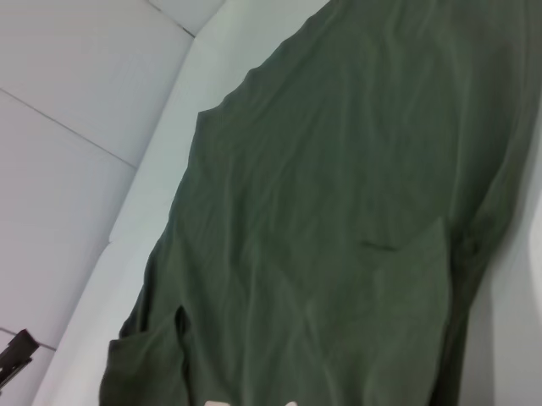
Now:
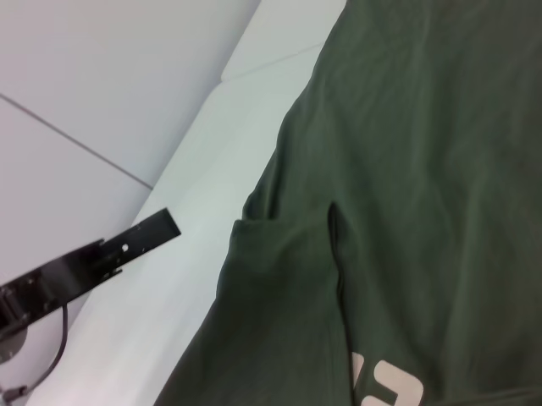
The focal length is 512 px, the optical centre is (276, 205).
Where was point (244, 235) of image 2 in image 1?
[117, 351]
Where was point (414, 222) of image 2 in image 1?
[225, 300]
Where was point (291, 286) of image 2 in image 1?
[153, 377]
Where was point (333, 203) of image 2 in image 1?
[180, 307]
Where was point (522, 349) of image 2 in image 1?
[274, 355]
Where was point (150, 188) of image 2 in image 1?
[53, 349]
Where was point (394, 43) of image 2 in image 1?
[215, 185]
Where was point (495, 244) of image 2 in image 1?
[263, 297]
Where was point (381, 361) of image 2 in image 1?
[207, 401]
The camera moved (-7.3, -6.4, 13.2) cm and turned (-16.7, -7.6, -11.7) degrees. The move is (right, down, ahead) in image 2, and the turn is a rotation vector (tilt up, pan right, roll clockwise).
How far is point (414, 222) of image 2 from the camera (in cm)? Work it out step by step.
Same point in image 1: (225, 300)
Lens distortion: small
With the camera's turn undone = (225, 300) rotated by (16.7, 7.6, 11.7) degrees = (291, 145)
Disparity in x = 291 − 414 = -123 px
Pixels from centre = 291 − 276 = 15 px
Depth = (focal length × move right − pixels from centre × move ahead) ÷ disparity = (512 × (-7.3) − 15 × 13.2) ÷ (-123) = (-3737.6 − 198) ÷ (-123) = -3935.6 ÷ (-123) = 32.0 cm
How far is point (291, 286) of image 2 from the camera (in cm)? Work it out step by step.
Same point in image 1: (153, 377)
Lens distortion: small
With the camera's turn undone = (153, 377) rotated by (16.7, 7.6, 11.7) degrees = (212, 201)
Disparity in y = 201 − 286 = -85 px
Pixels from centre = 201 − 205 = -4 px
Depth = (focal length × move down − pixels from centre × move ahead) ÷ disparity = (512 × (-6.4) − (-4) × 13.2) ÷ (-85) = (-3276.8 − (-52.8)) ÷ (-85) = -3224 ÷ (-85) = 37.9 cm
